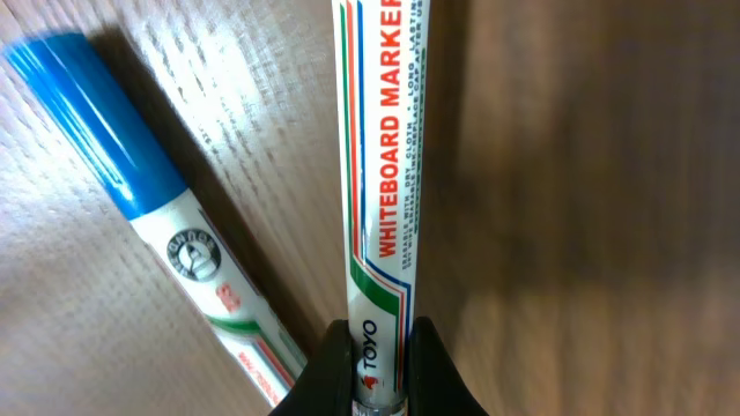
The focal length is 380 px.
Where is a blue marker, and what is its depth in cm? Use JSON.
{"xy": [54, 59], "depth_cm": 7.2}
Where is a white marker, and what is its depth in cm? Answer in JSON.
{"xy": [382, 27], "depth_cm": 5.5}
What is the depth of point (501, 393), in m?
0.126
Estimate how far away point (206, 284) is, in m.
0.090
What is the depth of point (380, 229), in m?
0.067
